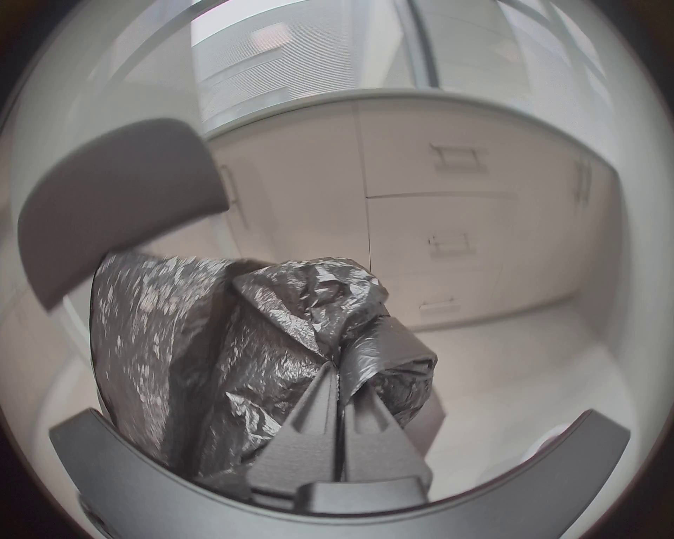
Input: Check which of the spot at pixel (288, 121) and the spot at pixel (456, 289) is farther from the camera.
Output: spot at pixel (456, 289)
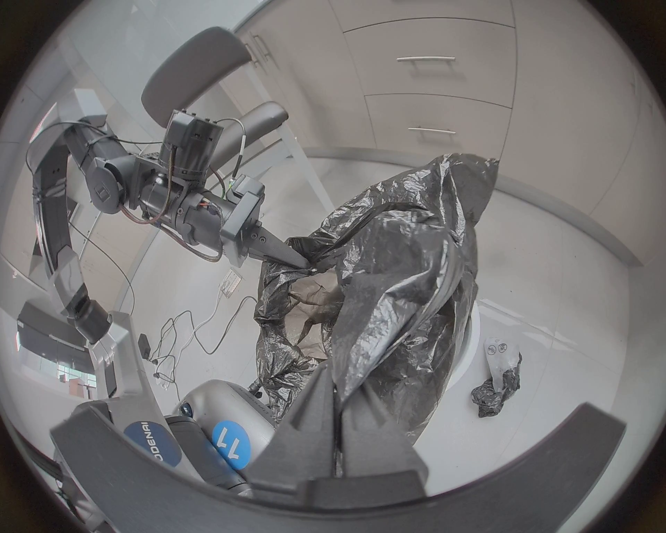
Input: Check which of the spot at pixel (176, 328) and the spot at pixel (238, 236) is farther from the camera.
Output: spot at pixel (176, 328)
